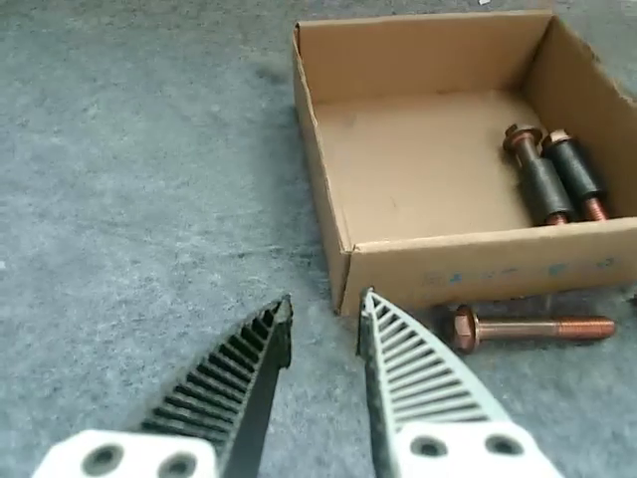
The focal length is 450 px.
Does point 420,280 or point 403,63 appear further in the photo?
point 403,63

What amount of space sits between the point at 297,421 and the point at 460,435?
113mm

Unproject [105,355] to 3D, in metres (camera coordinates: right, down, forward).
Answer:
(-0.091, 0.050, 0.191)

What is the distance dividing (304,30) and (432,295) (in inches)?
6.08

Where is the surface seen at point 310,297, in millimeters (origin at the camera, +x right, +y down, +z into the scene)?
(-4, 27, 208)

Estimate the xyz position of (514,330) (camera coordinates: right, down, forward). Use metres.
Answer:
(0.083, 0.039, 0.193)

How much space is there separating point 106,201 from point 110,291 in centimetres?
5.6

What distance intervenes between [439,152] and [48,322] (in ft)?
0.71

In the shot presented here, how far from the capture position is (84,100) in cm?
28.5

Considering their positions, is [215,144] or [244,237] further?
[215,144]

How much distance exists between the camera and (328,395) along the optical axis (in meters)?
0.18

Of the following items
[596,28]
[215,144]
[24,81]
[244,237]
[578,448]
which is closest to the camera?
[578,448]

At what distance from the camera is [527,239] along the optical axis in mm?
163

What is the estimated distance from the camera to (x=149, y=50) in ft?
1.04

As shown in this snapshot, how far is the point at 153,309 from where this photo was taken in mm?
204

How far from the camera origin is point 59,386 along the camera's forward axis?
183 mm

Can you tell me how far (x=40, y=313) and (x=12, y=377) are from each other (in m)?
0.03

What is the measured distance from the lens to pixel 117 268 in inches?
8.49

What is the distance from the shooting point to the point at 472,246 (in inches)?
6.40

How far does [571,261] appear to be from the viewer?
0.18 m

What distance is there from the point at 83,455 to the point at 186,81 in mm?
270

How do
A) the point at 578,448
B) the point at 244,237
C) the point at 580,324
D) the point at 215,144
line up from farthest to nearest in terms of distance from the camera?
the point at 215,144
the point at 244,237
the point at 580,324
the point at 578,448

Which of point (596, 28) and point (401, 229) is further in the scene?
point (596, 28)
